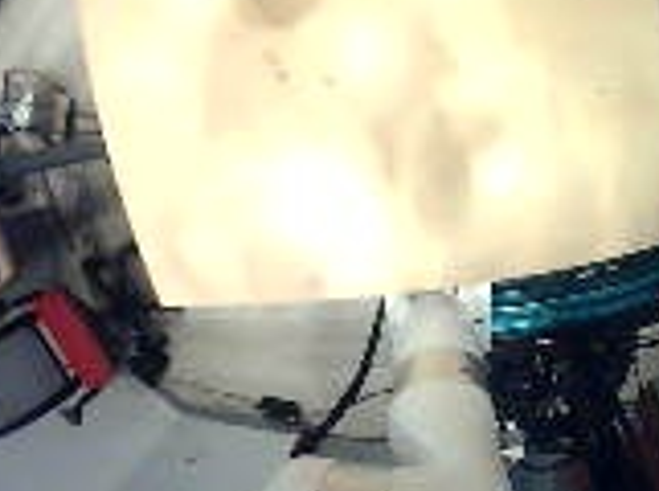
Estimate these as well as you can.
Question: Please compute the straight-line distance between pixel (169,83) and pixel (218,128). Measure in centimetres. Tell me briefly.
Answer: That's roughly 9.8 cm.

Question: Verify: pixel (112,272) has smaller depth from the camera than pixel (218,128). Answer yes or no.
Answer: No.

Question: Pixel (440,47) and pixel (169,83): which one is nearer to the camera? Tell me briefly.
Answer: Pretty sure it's pixel (440,47).

